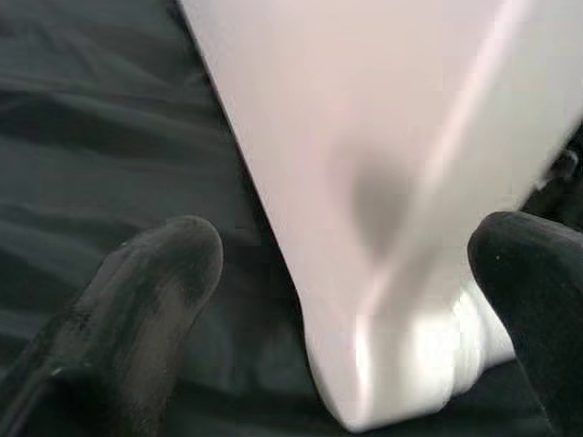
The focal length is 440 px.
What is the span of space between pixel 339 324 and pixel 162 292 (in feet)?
0.358

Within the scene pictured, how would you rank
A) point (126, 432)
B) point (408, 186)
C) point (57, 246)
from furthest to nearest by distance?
1. point (57, 246)
2. point (408, 186)
3. point (126, 432)

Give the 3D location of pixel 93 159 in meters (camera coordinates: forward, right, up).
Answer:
(0.279, -0.124, 0.037)

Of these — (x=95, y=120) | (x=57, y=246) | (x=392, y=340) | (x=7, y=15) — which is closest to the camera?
(x=392, y=340)

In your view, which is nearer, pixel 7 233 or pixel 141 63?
pixel 7 233

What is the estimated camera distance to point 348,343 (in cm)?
16.3

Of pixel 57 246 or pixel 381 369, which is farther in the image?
pixel 57 246

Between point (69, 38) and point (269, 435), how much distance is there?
371 millimetres

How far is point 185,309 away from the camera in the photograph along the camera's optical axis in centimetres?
8.4

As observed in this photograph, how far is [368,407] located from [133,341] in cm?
11.9

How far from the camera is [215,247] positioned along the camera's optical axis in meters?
0.099

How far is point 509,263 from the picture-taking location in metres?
0.085

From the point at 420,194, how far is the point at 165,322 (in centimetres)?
6.9

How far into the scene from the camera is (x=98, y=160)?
278 mm

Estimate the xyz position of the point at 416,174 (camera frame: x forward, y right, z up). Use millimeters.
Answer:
(111, 32, 11)

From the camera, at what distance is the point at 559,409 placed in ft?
0.230

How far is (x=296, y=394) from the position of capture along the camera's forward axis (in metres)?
0.190

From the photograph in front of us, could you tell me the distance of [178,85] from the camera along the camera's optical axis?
354 mm

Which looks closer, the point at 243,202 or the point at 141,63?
the point at 243,202

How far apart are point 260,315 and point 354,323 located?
6.9 cm

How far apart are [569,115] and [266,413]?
15.3 cm

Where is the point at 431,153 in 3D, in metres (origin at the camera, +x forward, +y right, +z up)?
(0.105, 0.034, 0.016)

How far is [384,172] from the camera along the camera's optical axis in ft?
0.405
